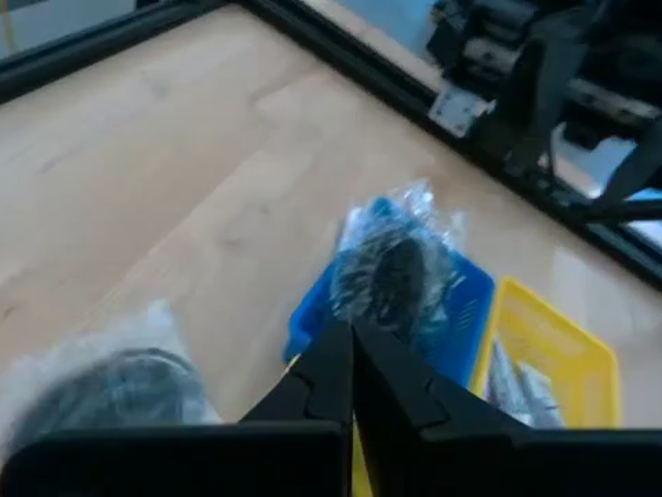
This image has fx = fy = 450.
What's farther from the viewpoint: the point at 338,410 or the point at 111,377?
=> The point at 111,377 is further away.
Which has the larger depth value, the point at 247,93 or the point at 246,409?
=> The point at 247,93 sits farther back.
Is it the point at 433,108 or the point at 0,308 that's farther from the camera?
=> My answer is the point at 433,108.
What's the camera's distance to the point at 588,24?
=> It's about 24.8 centimetres away.
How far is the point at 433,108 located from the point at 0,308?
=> About 49.2 centimetres.
